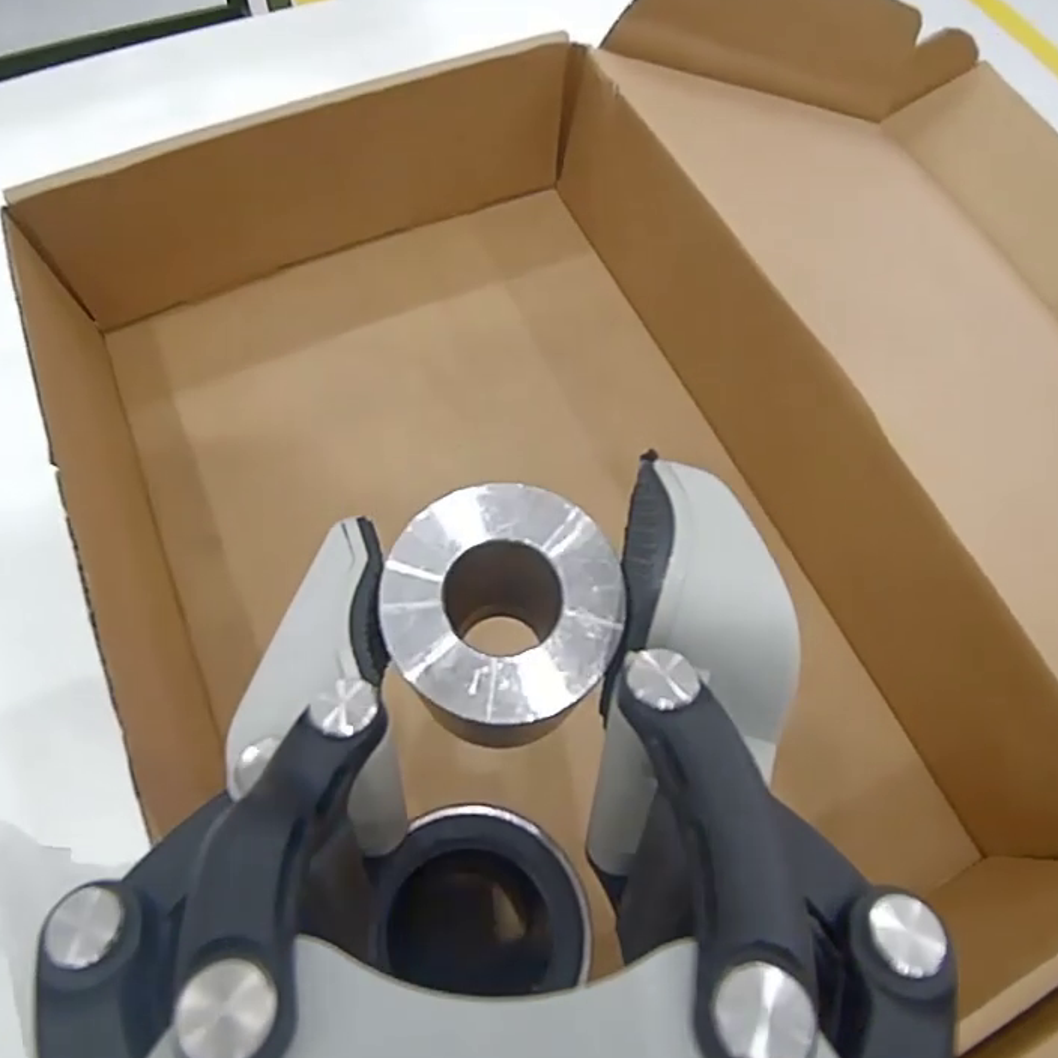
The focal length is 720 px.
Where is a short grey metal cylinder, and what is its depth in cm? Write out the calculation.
Pixel: (481, 553)
Endpoints: (423, 509), (580, 697)
Span in pixels = sqrt((580 - 423)^2 + (697 - 509)^2) = 245 px
Actual span: about 3.8 cm
Distance from the camera = focal length * actual span / span in pixels = 720 * 3.8 / 245 = 11.2 cm
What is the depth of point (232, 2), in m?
1.10
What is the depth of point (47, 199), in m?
0.23
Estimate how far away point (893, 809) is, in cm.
22.0
